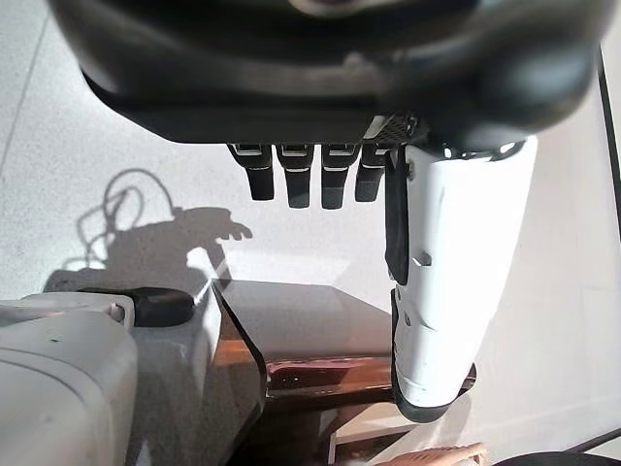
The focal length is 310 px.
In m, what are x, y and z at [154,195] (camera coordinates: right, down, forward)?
(-0.295, -0.057, 0.556)

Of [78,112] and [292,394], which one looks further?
[78,112]

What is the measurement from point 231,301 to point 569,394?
1.158 metres

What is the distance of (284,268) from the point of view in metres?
0.649

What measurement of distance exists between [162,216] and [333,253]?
0.349m

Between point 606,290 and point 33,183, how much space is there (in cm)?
168.5

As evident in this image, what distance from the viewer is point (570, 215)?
1114mm

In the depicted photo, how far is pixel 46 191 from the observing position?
48.9 cm

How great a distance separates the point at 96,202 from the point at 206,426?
0.431 meters

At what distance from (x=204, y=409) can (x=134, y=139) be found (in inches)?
19.43

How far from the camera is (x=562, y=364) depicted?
99.5 centimetres

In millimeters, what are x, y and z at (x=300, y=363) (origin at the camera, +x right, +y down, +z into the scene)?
(-18, 116, 268)

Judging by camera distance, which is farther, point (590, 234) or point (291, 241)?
point (590, 234)

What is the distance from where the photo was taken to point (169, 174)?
568 mm

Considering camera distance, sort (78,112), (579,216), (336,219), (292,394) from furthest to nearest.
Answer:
1. (579,216)
2. (336,219)
3. (78,112)
4. (292,394)

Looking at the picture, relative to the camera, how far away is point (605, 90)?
50.92 inches

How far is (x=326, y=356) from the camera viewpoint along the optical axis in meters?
0.284

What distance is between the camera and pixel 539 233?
1021 mm

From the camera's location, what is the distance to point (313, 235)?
2.241 feet

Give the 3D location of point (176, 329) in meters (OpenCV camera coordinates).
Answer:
(-0.256, 0.180, 0.553)

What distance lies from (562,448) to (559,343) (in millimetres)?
312

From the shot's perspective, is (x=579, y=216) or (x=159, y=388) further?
(x=579, y=216)

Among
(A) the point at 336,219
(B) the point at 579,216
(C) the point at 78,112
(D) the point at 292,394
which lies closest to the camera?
(D) the point at 292,394
